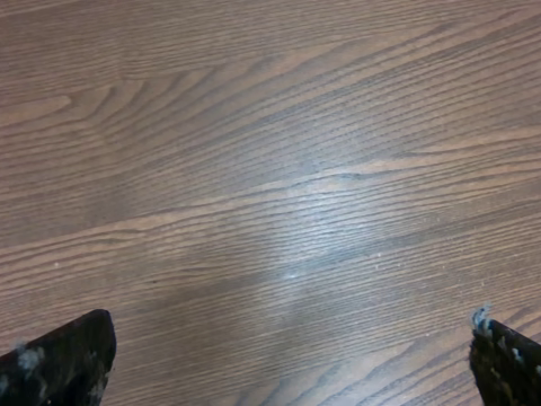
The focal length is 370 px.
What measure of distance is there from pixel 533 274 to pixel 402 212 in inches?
5.28

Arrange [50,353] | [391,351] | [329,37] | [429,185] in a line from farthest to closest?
[329,37], [429,185], [391,351], [50,353]

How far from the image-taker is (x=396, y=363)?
0.305m

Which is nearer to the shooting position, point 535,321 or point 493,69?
point 535,321

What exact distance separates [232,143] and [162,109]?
0.231 feet

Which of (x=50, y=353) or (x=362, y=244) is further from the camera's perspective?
(x=362, y=244)

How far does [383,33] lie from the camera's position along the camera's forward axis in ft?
1.153

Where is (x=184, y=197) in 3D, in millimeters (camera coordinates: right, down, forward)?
(-74, -4, 327)

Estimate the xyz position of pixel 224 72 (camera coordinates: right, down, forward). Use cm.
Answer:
(-4.2, -12.1, 34.5)

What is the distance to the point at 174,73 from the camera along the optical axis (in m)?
0.344

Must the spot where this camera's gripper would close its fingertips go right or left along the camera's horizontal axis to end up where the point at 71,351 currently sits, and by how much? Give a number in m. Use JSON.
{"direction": "left", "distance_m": 0.048}

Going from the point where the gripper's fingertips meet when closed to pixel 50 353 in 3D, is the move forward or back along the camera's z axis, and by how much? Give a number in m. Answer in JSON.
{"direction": "back", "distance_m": 0.021}

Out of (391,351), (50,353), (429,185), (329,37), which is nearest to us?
(50,353)

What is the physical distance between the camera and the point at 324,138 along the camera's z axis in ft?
1.099

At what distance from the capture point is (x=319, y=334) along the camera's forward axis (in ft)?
1.013

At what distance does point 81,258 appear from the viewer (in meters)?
0.319

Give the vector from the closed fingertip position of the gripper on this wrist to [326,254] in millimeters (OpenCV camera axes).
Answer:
(43, 11, 224)

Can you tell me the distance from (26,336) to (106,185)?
13.6 centimetres

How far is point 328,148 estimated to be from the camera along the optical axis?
13.13 inches

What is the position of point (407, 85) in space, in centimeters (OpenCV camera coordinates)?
(13.2, -11.4, 34.3)

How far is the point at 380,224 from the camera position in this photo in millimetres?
323

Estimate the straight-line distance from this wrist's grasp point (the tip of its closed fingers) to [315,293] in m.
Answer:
0.226

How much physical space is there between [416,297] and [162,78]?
30.2cm

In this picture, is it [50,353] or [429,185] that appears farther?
[429,185]

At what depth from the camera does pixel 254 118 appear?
33.8cm

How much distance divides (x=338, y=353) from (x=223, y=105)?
241mm

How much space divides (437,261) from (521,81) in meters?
0.202
